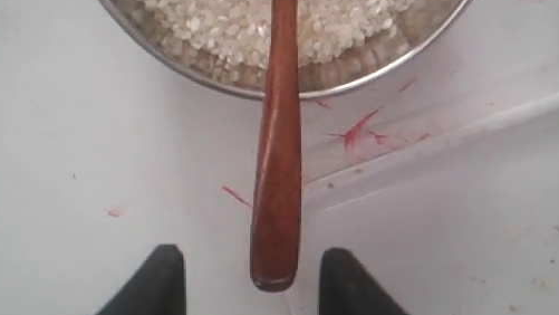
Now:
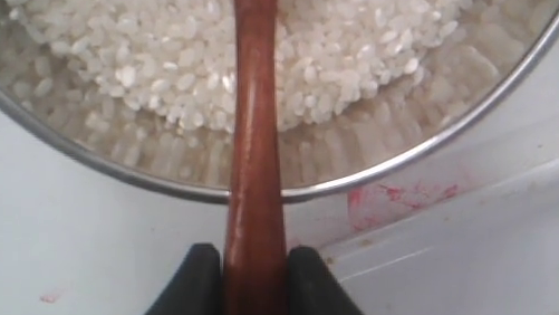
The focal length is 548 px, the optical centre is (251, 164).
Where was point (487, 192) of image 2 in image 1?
[451, 139]
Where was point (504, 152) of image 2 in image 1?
[464, 108]
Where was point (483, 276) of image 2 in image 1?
[450, 207]
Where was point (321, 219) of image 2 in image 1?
[324, 156]
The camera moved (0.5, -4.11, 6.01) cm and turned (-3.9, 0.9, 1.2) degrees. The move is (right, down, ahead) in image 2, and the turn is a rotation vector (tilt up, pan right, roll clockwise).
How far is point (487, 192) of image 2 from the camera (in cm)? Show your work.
Match in image 1: (451, 139)
Lens distortion: small
With the camera's turn undone = (451, 139) rotated by (3.9, -0.9, -1.2) degrees = (441, 98)
Shift in y = 98 - 192 = -94 px
Pixels from centre = 98 - 164 = -66 px
Depth = (focal length * move down - pixels from centre * move ahead) / shift = (548 * (-4.11) - (-66) * 6.01) / (-94) = (-2252.28 - (-396.66)) / (-94) = -1855.62 / (-94) = 19.7 cm
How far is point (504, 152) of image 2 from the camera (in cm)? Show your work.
Match in image 1: (464, 108)
Lens distortion: small
With the camera's turn undone = (464, 108) rotated by (3.9, -0.9, -1.2) degrees = (455, 66)
Shift in y = 66 - 152 = -86 px
Pixels from centre = 66 - 164 = -98 px
Depth = (focal length * move down - pixels from centre * move ahead) / shift = (548 * (-4.11) - (-98) * 6.01) / (-86) = (-2252.28 - (-588.98)) / (-86) = -1663.3 / (-86) = 19.3 cm
